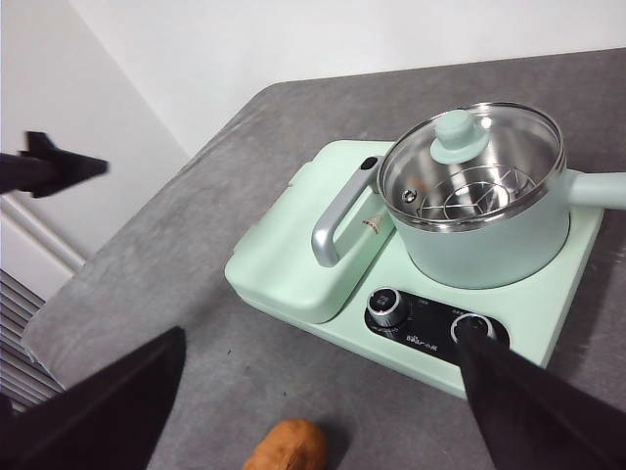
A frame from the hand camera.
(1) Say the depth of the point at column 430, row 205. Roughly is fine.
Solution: The camera is separated from the point at column 430, row 205 by 401 mm.
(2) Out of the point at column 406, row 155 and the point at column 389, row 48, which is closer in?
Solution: When the point at column 406, row 155 and the point at column 389, row 48 are compared by distance to the camera, the closer is the point at column 406, row 155.
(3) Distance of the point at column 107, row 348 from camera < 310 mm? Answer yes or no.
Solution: no
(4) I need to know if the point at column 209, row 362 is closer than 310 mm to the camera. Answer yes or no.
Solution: no
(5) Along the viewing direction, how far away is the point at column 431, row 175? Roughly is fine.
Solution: Looking through the camera, the point at column 431, row 175 is about 410 mm away.
